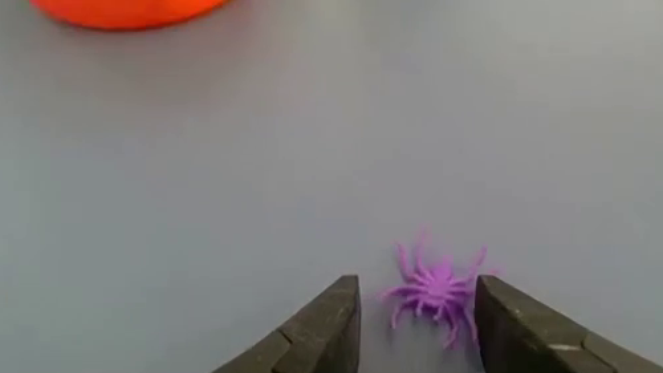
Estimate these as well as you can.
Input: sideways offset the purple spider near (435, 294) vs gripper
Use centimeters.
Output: right 0.5
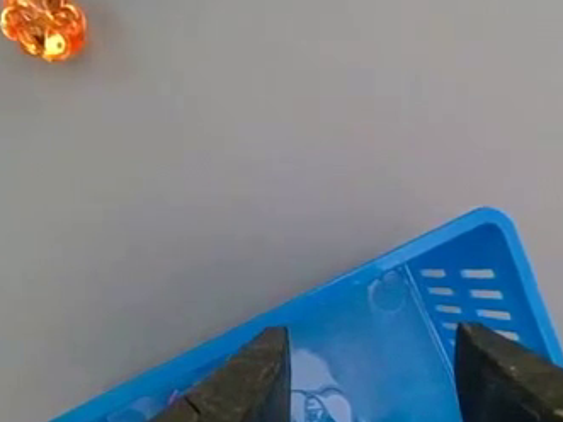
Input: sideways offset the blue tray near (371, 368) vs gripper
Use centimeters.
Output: right 1.0
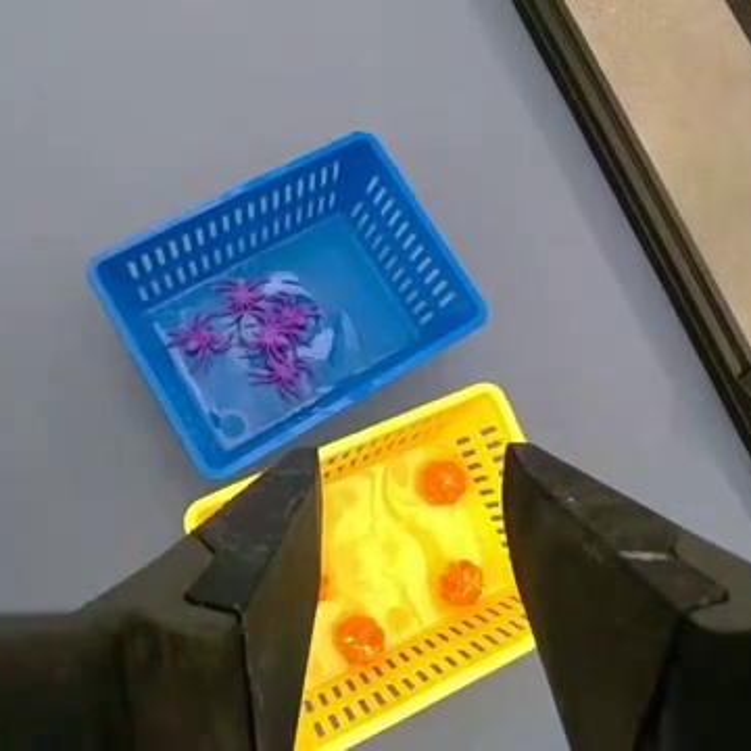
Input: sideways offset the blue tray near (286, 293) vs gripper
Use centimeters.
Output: left 4.0
